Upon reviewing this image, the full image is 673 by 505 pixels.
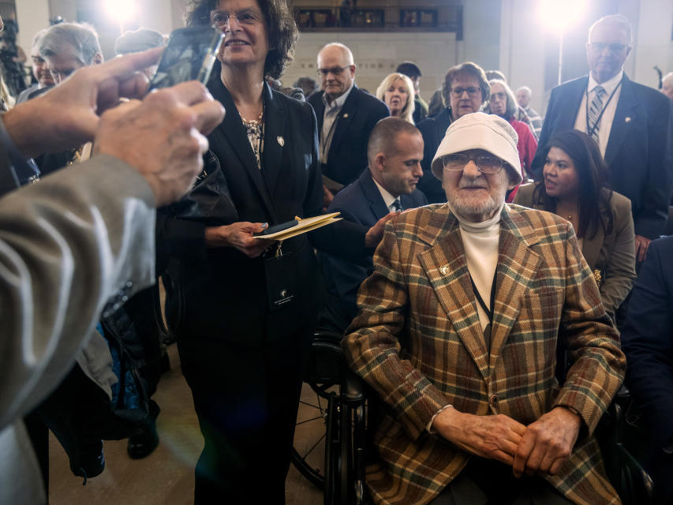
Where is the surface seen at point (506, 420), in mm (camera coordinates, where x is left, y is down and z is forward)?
(-507, 503, 1493)

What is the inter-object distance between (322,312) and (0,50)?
247 inches

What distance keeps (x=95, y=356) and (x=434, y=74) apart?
1332 centimetres

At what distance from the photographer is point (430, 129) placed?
146 inches

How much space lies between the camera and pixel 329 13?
13.6 metres

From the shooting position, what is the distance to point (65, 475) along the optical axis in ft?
8.31

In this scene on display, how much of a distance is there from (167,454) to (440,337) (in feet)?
5.90

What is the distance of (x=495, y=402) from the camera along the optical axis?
1591 mm

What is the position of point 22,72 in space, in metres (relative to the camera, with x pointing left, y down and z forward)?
(4.06, -2.33, 6.60)

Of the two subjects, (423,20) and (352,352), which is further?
(423,20)

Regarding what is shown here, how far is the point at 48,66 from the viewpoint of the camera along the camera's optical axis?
2.73 metres

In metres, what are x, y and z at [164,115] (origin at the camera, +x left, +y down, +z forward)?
(0.22, -0.17, 0.64)

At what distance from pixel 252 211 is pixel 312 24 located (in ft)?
43.6

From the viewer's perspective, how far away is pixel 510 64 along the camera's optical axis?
468 inches

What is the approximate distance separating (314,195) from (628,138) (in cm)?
242

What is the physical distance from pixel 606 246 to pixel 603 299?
0.29 metres

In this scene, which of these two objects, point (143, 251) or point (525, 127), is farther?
point (525, 127)

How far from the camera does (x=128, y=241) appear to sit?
0.57 metres

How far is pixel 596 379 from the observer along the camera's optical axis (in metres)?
1.57

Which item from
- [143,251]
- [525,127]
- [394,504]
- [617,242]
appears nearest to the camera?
[143,251]

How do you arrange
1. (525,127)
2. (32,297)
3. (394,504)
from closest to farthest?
1. (32,297)
2. (394,504)
3. (525,127)

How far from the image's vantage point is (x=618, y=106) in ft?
10.8

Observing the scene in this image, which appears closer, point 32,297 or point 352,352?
point 32,297
